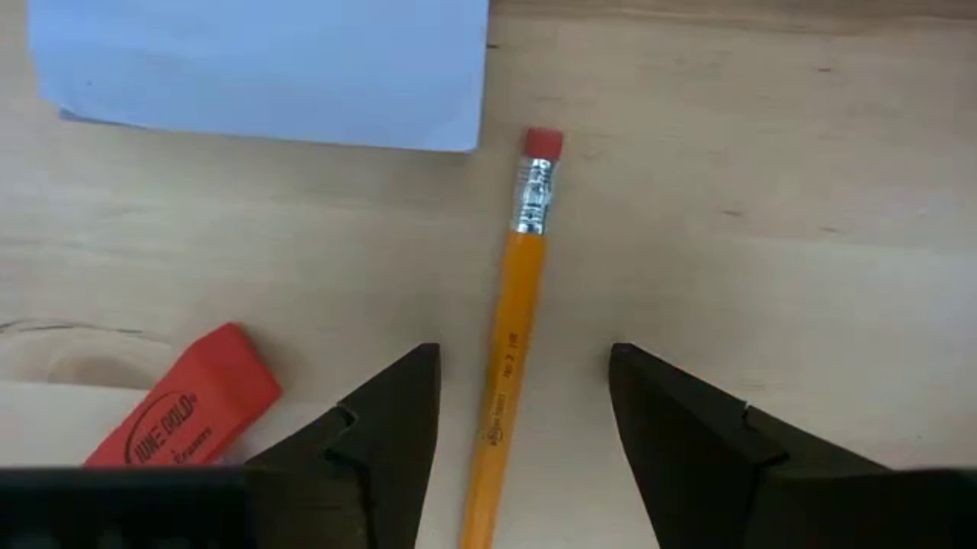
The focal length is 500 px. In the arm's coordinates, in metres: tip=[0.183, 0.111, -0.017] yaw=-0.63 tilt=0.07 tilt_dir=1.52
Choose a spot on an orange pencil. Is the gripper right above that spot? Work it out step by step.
Orange pencil: at (507, 366)
Going straight down, the gripper lands at: (533, 361)
Error right in the picture ≈ -0.006 m
Error up in the picture ≈ -0.001 m
Picture right, in the arm's axes = (cos(yaw), sin(yaw)) = (cos(-0.63), sin(-0.63)) = (0.808, -0.589)
Picture up, in the arm's axes = (-sin(yaw), cos(yaw)) = (0.589, 0.808)
Move = error right × picture right + error up × picture up = -0.006 × (0.808, -0.589) + (-0.001) × (0.589, 0.808) = (-0.005, 0.003) m
Goal = tip + move = (0.183, 0.111) + (-0.005, 0.003) = (0.178, 0.114) m
Distance to move = √((-0.005)² + 0.003²) = 0.006 m
Lined up (within 0.02 m)? 0.006 < 0.02, so yes
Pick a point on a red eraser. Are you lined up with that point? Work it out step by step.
Red eraser: at (185, 412)
Going straight down, the gripper lands at: (533, 361)
Error right in the picture ≈ -0.077 m
Error up in the picture ≈ -0.010 m
Picture right, in the arm's axes = (cos(yaw), sin(yaw)) = (cos(-0.63), sin(-0.63)) = (0.808, -0.589)
Picture up, in the arm's axes = (-sin(yaw), cos(yaw)) = (0.589, 0.808)
Move = error right × picture right + error up × picture up = -0.077 × (0.808, -0.589) + (-0.010) × (0.589, 0.808) = (-0.068, 0.037) m
Goal = tip + move = (0.183, 0.111) + (-0.068, 0.037) = (0.115, 0.148) m
Distance to move = √((-0.068)² + 0.037²) = 0.077 m
Lined up (within 0.02 m)? 0.077 ≥ 0.02, so no
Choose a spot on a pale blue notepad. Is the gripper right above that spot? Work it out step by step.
Pale blue notepad: at (269, 69)
Going straight down, the gripper lands at: (533, 361)
Error right in the picture ≈ -0.050 m
Error up in the picture ≈ 0.060 m
Picture right, in the arm's axes = (cos(yaw), sin(yaw)) = (cos(-0.63), sin(-0.63)) = (0.808, -0.589)
Picture up, in the arm's axes = (-sin(yaw), cos(yaw)) = (0.589, 0.808)
Move = error right × picture right + error up × picture up = -0.050 × (0.808, -0.589) + 0.060 × (0.589, 0.808) = (-0.005, 0.078) m
Goal = tip + move = (0.183, 0.111) + (-0.005, 0.078) = (0.178, 0.189) m
Distance to move = √((-0.005)² + 0.078²) = 0.078 m
Lined up (within 0.02 m)? 0.078 ≥ 0.02, so no
